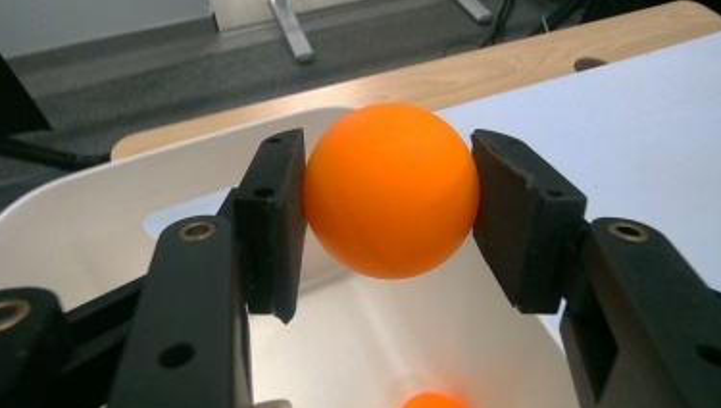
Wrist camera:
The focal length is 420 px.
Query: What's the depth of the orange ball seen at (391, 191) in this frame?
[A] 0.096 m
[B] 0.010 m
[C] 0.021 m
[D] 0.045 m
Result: A
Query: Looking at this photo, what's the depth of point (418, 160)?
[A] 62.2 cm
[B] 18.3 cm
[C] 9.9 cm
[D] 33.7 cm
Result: C
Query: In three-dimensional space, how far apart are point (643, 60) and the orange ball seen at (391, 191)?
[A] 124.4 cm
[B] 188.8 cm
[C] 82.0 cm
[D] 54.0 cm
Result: D
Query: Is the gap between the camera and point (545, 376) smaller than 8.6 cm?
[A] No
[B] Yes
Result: A
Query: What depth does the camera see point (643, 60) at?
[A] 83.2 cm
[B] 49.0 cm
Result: B
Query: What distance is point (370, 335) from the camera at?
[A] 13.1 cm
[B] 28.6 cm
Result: B
